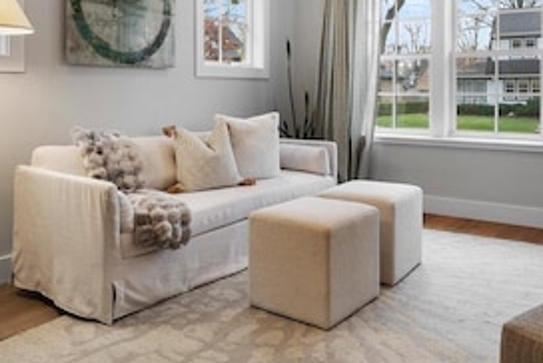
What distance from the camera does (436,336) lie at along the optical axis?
7.98 ft

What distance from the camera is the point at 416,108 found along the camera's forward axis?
15.8ft

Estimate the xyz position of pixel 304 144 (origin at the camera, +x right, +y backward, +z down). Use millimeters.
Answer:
(264, -4222, -307)

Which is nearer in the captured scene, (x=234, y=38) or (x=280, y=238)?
(x=280, y=238)

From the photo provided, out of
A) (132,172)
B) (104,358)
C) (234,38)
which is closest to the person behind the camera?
(104,358)

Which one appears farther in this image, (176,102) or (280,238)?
(176,102)

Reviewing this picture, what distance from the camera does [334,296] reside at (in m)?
2.51

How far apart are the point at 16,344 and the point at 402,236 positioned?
6.20 feet

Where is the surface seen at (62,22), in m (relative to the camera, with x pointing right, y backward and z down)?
(-1.25, -3.29, -0.97)

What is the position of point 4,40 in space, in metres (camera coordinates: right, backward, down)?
(-1.45, -3.03, -0.79)

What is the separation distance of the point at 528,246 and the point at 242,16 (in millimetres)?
2982

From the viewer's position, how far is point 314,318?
2528 mm

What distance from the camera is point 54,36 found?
3.27 meters

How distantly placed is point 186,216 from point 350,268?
0.83 metres

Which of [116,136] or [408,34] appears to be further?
[408,34]

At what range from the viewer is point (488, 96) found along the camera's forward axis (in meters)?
4.41

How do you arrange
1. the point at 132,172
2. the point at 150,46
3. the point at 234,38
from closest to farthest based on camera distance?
1. the point at 132,172
2. the point at 150,46
3. the point at 234,38

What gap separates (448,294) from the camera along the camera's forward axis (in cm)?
288

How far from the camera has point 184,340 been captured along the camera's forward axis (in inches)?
96.7

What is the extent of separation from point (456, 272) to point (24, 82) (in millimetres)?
2692

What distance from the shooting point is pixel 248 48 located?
487 centimetres

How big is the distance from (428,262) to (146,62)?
7.48 ft

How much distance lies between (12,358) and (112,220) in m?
0.62
